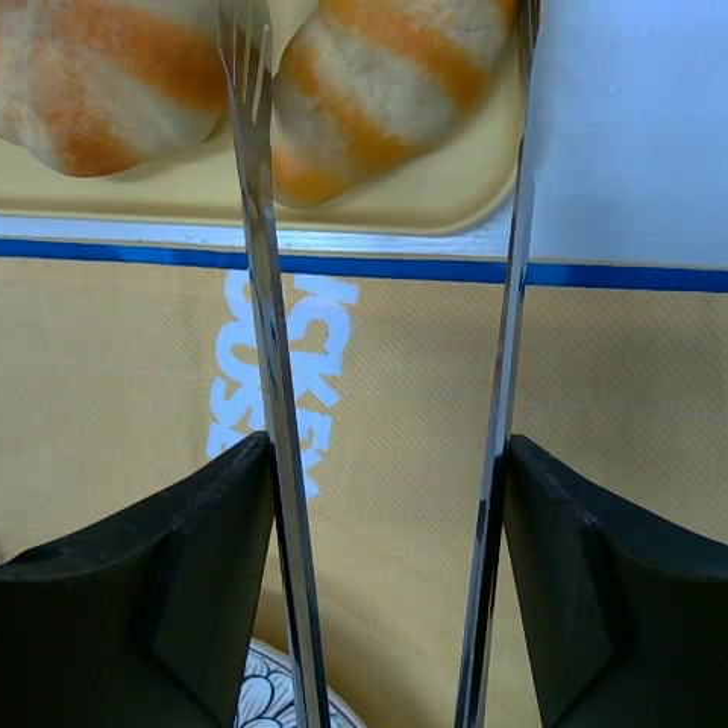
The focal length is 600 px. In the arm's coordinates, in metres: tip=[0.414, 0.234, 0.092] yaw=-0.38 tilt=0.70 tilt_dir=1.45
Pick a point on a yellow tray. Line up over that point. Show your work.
Yellow tray: at (407, 205)
Going straight down, the gripper lands at: (434, 377)
Offset right in the picture ≈ -0.010 m
Offset up in the picture ≈ 0.064 m
Picture right, in the arm's axes = (cos(yaw), sin(yaw)) = (cos(-0.38), sin(-0.38)) = (0.929, -0.371)
Picture up, in the arm's axes = (-sin(yaw), cos(yaw)) = (0.371, 0.929)
Move = offset right * picture right + offset up * picture up = -0.010 * (0.929, -0.371) + 0.064 * (0.371, 0.929) = (0.014, 0.063) m
Target = tip + move = (0.414, 0.234) + (0.014, 0.063) = (0.428, 0.297) m
Distance to move = sqrt(0.014^2 + 0.063^2) = 0.065 m
Lined up before moving (within 0.02 m)? 0.065 >= 0.02, so no
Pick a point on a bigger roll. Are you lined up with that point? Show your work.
Bigger roll: at (75, 78)
Going straight down, the gripper lands at: (434, 377)
Offset right in the picture ≈ -0.106 m
Offset up in the picture ≈ 0.102 m
Picture right, in the arm's axes = (cos(yaw), sin(yaw)) = (cos(-0.38), sin(-0.38)) = (0.929, -0.371)
Picture up, in the arm's axes = (-sin(yaw), cos(yaw)) = (0.371, 0.929)
Move = offset right * picture right + offset up * picture up = -0.106 * (0.929, -0.371) + 0.102 * (0.371, 0.929) = (-0.061, 0.134) m
Target = tip + move = (0.414, 0.234) + (-0.061, 0.134) = (0.353, 0.368) m
Distance to move = sqrt((-0.061)^2 + 0.134^2) = 0.147 m
Lined up (within 0.02 m)? 0.147 >= 0.02, so no
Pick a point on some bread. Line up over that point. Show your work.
Bread: at (392, 91)
Going straight down, the gripper lands at: (434, 377)
Offset right in the picture ≈ -0.008 m
Offset up in the picture ≈ 0.094 m
Picture right, in the arm's axes = (cos(yaw), sin(yaw)) = (cos(-0.38), sin(-0.38)) = (0.929, -0.371)
Picture up, in the arm's axes = (-sin(yaw), cos(yaw)) = (0.371, 0.929)
Move = offset right * picture right + offset up * picture up = -0.008 * (0.929, -0.371) + 0.094 * (0.371, 0.929) = (0.027, 0.090) m
Target = tip + move = (0.414, 0.234) + (0.027, 0.090) = (0.441, 0.324) m
Distance to move = sqrt(0.027^2 + 0.090^2) = 0.094 m
Lined up before moving (within 0.02 m)? 0.094 >= 0.02, so no
